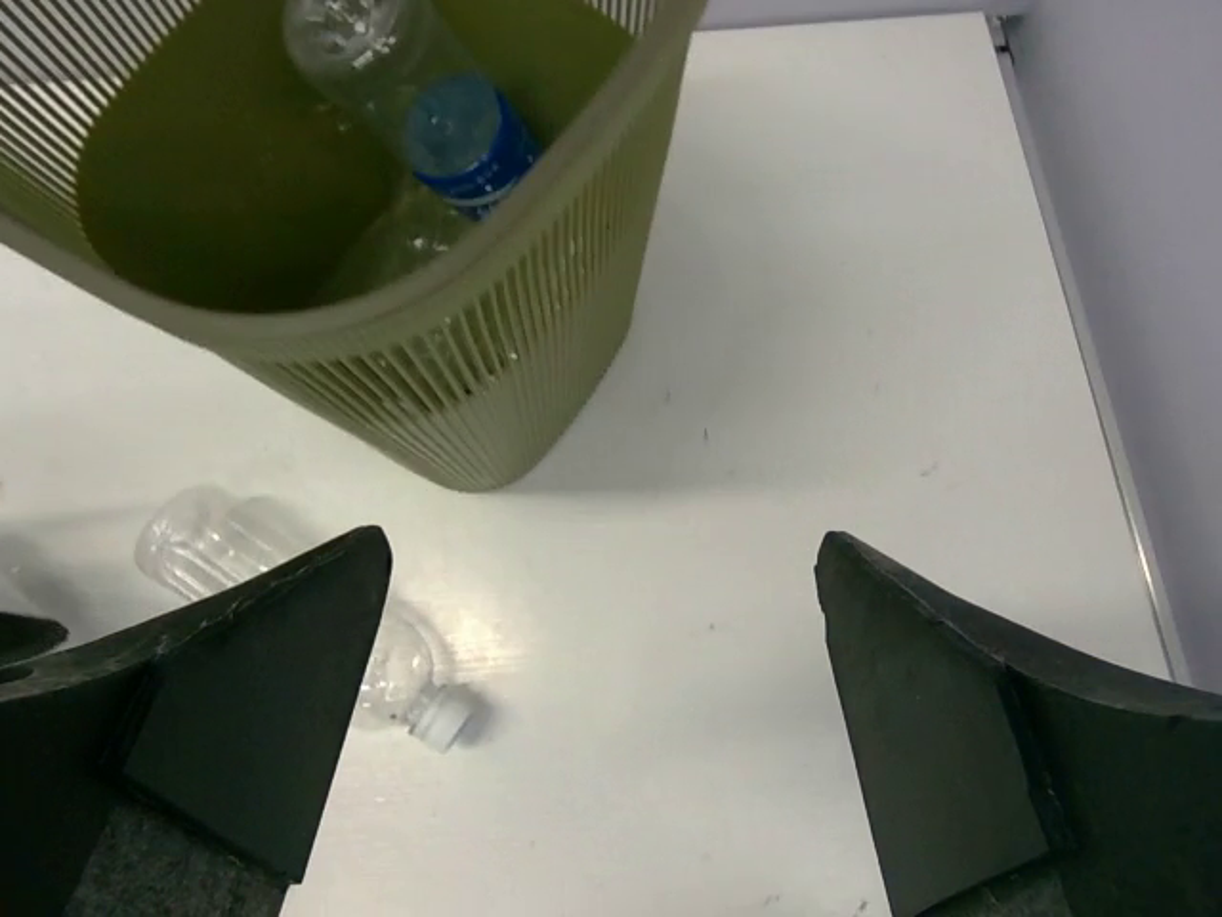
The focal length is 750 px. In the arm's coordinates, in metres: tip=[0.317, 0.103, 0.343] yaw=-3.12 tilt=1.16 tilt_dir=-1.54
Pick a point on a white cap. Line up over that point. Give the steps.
White cap: at (451, 707)
Where the gripper would land: (634, 637)
Offset right in the image: about -0.104 m
Offset up in the image: about -0.041 m
Image right, in the arm's axes = (cos(yaw), sin(yaw)) = (cos(-3.12), sin(-3.12)) = (-1.000, -0.022)
Image up, in the arm's axes = (-sin(yaw), cos(yaw)) = (0.022, -1.000)
Move = offset right * image right + offset up * image up = -0.104 * (-1.000, -0.022) + (-0.041) * (0.022, -1.000) = (0.103, 0.043) m
New position = tip + move = (0.317, 0.103) + (0.103, 0.043) = (0.420, 0.146) m
Distance to move = sqrt(0.103^2 + 0.043^2) = 0.112 m
Already lined up (within 0.02 m)? 0.112 >= 0.02, so no
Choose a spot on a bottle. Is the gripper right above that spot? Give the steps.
Bottle: at (210, 539)
Where the gripper would land: (634, 637)
Offset right in the image: about -0.268 m
Offset up in the image: about 0.058 m
Image right, in the arm's axes = (cos(yaw), sin(yaw)) = (cos(-3.12), sin(-3.12)) = (-1.000, -0.022)
Image up, in the arm's axes = (-sin(yaw), cos(yaw)) = (0.022, -1.000)
Move = offset right * image right + offset up * image up = -0.268 * (-1.000, -0.022) + 0.058 * (0.022, -1.000) = (0.269, -0.052) m
New position = tip + move = (0.317, 0.103) + (0.269, -0.052) = (0.586, 0.051) m
Distance to move = sqrt(0.269^2 + (-0.052)^2) = 0.274 m
Lined up (within 0.02 m)? 0.274 >= 0.02, so no
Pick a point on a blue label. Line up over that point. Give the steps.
Blue label: at (478, 190)
Where the gripper would land: (634, 637)
Offset right in the image: about -0.080 m
Offset up in the image: about 0.223 m
Image right, in the arm's axes = (cos(yaw), sin(yaw)) = (cos(-3.12), sin(-3.12)) = (-1.000, -0.022)
Image up, in the arm's axes = (-sin(yaw), cos(yaw)) = (0.022, -1.000)
Move = offset right * image right + offset up * image up = -0.080 * (-1.000, -0.022) + 0.223 * (0.022, -1.000) = (0.085, -0.221) m
New position = tip + move = (0.317, 0.103) + (0.085, -0.221) = (0.402, -0.118) m
Distance to move = sqrt(0.085^2 + (-0.221)^2) = 0.237 m
Already lined up (within 0.02 m)? 0.237 >= 0.02, so no
